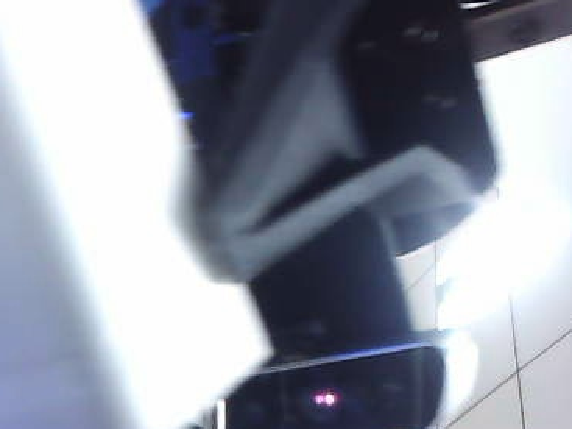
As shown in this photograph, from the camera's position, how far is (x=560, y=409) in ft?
8.349

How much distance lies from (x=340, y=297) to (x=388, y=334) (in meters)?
0.017

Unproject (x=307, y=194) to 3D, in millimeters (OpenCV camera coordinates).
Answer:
(4, -3, 117)

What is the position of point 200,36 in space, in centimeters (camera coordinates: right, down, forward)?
(-2.0, -4.2, 16.5)

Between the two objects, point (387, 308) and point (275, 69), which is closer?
point (275, 69)

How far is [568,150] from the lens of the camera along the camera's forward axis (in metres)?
2.483

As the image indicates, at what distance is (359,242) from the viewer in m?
0.204

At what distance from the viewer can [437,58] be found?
144 mm

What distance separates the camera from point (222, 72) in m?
0.164

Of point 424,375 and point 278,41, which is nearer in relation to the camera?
point 278,41

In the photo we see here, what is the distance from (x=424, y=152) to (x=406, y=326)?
0.066 meters

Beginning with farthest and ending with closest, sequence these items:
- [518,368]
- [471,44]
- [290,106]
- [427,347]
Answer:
[518,368], [427,347], [471,44], [290,106]

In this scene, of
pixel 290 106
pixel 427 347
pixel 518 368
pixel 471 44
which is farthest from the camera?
pixel 518 368

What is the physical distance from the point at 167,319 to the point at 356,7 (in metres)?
0.062

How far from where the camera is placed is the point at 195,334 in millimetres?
103

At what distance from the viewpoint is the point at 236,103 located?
111 millimetres

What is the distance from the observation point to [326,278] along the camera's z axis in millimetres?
199

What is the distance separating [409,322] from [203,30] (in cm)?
9.3

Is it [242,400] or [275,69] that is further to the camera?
[242,400]

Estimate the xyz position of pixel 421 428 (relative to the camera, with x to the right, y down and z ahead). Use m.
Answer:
(0.035, 0.055, 0.184)

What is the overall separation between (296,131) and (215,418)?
0.046 m

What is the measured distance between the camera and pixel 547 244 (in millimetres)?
3197

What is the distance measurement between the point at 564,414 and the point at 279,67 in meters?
2.693
